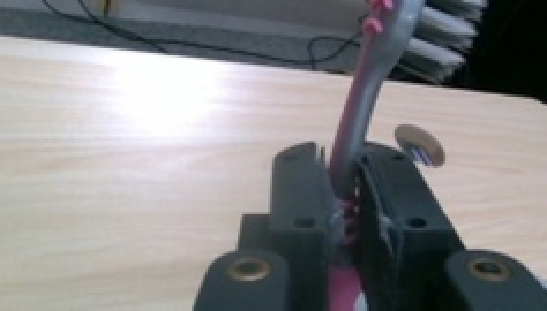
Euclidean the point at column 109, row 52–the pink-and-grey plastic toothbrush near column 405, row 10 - 32.4 centimeters
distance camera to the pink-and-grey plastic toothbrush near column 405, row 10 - 8.9 centimeters
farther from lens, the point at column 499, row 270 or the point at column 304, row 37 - the point at column 304, row 37
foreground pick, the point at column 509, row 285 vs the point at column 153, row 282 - the point at column 509, row 285
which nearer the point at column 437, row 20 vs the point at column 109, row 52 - the point at column 437, row 20
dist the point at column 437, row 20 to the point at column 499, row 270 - 4.5 centimeters
